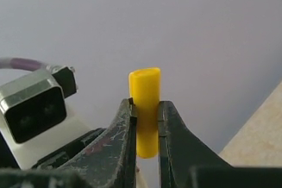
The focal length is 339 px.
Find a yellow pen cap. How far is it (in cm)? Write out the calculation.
Position in the image: (145, 81)
Endpoints: (144, 69), (144, 158)
Size in the image = 158 − 69 = 89 px
Real size ≈ 3.9 cm
Distance = focal length × real size ÷ size in the image = 339 × 3.9 ÷ 89 = 14.9 cm
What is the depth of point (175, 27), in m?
0.85
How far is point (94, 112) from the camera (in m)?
0.81
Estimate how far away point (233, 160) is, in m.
0.75
